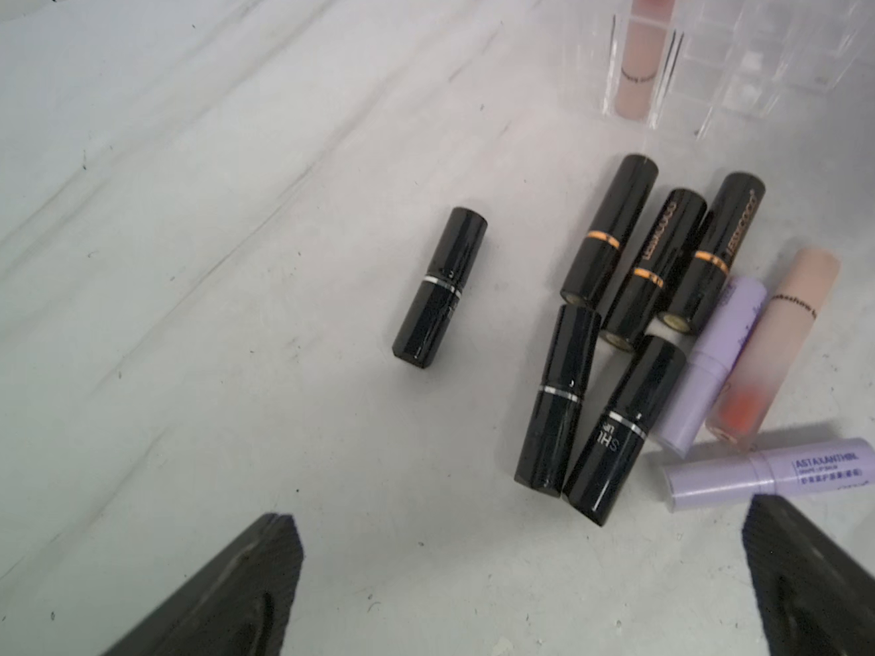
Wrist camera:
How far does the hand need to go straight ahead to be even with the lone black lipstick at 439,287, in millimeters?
About 123 mm, forward only.
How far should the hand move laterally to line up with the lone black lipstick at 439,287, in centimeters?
Roughly 2.6 cm left.
